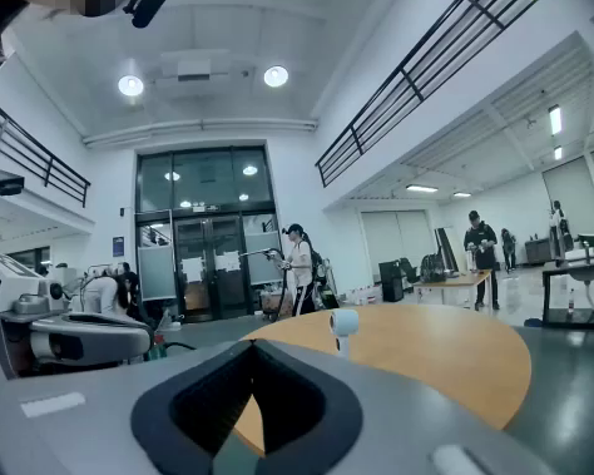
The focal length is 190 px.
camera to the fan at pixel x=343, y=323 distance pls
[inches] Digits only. 13
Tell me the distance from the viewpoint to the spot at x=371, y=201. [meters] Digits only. 4.57
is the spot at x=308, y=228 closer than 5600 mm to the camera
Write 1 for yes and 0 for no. 1
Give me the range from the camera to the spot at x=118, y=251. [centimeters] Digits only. 241
